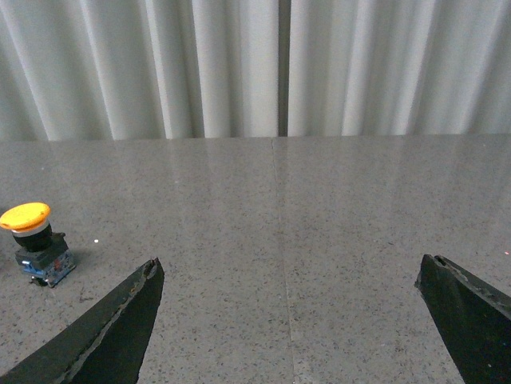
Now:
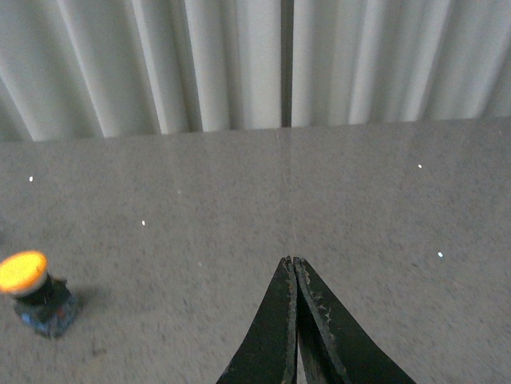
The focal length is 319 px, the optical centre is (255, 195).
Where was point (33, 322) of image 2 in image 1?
[32, 267]
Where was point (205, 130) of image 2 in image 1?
[207, 136]
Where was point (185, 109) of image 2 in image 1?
[189, 117]
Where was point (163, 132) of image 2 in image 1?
[168, 137]
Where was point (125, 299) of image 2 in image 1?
[116, 260]
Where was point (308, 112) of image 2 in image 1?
[303, 122]
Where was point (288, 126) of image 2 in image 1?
[284, 135]
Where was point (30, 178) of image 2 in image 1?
[42, 168]
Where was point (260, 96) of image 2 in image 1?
[258, 106]
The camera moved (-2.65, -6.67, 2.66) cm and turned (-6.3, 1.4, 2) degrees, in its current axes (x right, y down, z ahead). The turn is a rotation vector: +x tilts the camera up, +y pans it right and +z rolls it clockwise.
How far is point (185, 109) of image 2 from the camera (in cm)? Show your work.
Same point in image 1: (189, 117)
Lens distortion: small
Without the rotation = (189, 117) rotated by (6.3, -1.4, -2) degrees = (175, 81)
Parallax in y = 81 − 109 = -28 px
Pixels from centre = 81 − 195 = -114 px
Depth = (focal length × move down − pixels from centre × move ahead) / parallax = (319 × (-6.67) − (-114) × 2.66) / (-28) = (-2127.73 − (-303.24)) / (-28) = -1824.49 / (-28) = 65.2 cm
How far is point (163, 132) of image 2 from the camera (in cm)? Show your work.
Same point in image 1: (168, 137)
Lens distortion: small
Without the rotation = (168, 137) rotated by (6.3, -1.4, -2) degrees = (154, 103)
Parallax in y = 103 − 132 = -29 px
Pixels from centre = 103 − 195 = -92 px
Depth = (focal length × move down − pixels from centre × move ahead) / parallax = (319 × (-6.67) − (-92) × 2.66) / (-29) = (-2127.73 − (-244.72)) / (-29) = -1883.01 / (-29) = 64.9 cm
